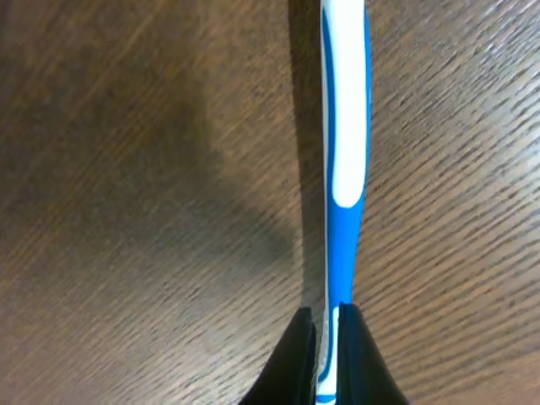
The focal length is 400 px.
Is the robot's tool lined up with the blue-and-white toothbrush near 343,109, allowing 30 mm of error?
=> no
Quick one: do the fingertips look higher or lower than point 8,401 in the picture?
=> higher
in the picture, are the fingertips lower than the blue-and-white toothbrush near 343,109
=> yes
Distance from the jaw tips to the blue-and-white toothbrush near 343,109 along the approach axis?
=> 1.4 cm
